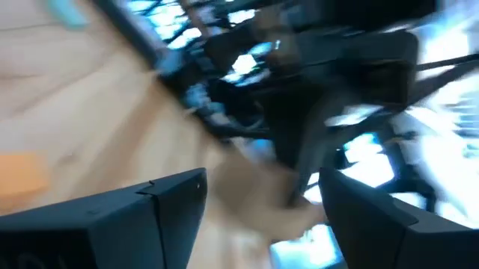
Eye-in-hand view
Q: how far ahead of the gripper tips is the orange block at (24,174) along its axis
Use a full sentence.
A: The axial distance from the jaws to the orange block at (24,174) is 4.4 centimetres.
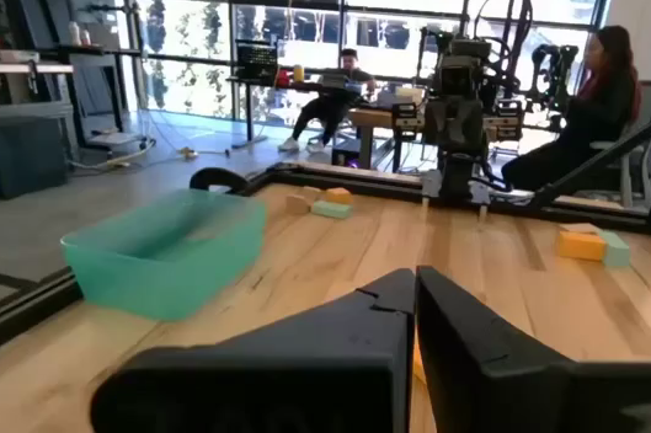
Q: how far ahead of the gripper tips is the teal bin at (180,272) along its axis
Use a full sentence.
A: The axial distance from the jaws to the teal bin at (180,272) is 21.5 centimetres.
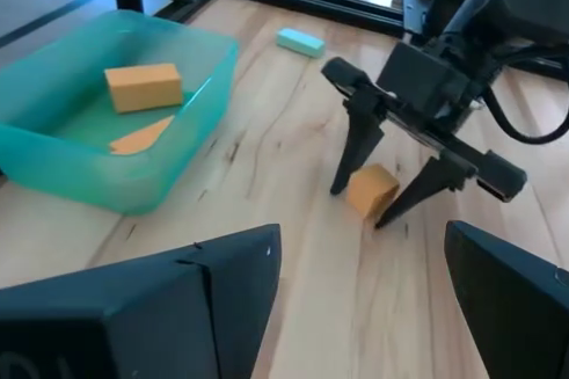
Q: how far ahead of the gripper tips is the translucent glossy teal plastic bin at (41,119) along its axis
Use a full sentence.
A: The axial distance from the jaws to the translucent glossy teal plastic bin at (41,119) is 19.0 centimetres.
